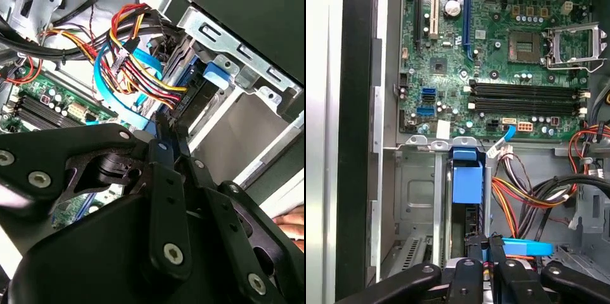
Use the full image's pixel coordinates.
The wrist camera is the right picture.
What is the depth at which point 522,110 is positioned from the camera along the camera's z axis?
0.318 metres

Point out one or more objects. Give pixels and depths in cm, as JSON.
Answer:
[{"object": "disk", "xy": [466, 183], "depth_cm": 18.1}, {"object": "motherboard", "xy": [515, 70], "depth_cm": 32.4}]

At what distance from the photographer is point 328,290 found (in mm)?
332

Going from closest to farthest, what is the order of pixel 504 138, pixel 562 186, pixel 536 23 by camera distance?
pixel 504 138 < pixel 562 186 < pixel 536 23

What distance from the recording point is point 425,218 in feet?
1.089

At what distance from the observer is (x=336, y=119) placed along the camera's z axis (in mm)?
333

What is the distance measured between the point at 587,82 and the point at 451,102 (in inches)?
7.29

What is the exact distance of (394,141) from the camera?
310 millimetres

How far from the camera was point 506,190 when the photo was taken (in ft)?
0.866

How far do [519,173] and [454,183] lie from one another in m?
0.175

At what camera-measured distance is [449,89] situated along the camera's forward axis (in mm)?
320

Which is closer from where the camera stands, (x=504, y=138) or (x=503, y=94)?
(x=504, y=138)

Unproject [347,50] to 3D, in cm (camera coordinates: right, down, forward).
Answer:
(-7.1, -6.5, 16.2)

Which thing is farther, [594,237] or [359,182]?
[594,237]

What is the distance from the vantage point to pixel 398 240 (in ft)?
1.078

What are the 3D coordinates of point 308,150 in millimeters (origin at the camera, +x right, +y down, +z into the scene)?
(-197, -2, 332)

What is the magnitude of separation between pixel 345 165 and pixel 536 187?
212 millimetres

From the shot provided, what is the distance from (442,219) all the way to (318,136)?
235mm
